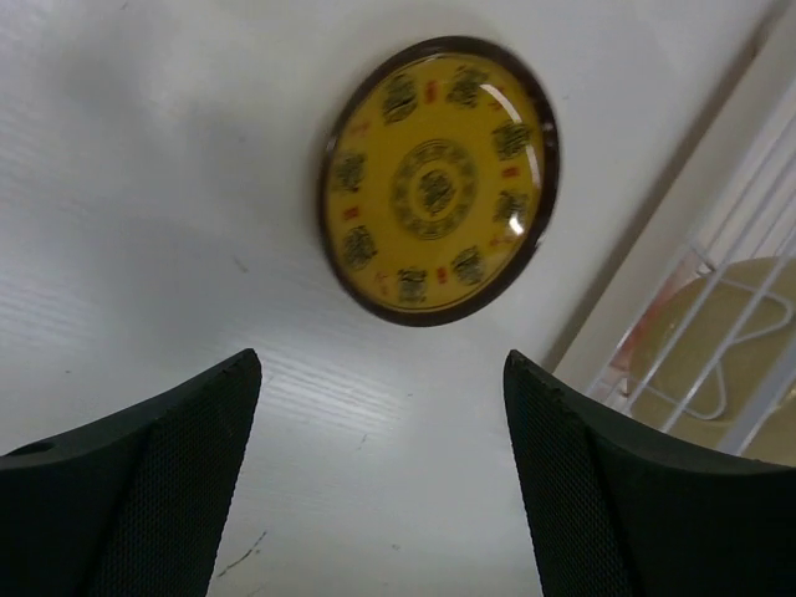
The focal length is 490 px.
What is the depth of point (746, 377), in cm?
26.8
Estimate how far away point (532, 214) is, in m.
0.30
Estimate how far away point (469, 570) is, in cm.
44.7
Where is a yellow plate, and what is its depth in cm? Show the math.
Pixel: (438, 187)
Edges: (406, 323), (471, 38)
Apparent size = √((471 − 406)² + (323 − 38)²) = 292 px
Real size ≈ 14.8 cm
Depth = focal length × real size ÷ apparent size = 490 × 14.8 ÷ 292 = 24.8 cm
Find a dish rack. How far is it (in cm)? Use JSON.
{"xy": [684, 345], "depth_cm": 30.1}
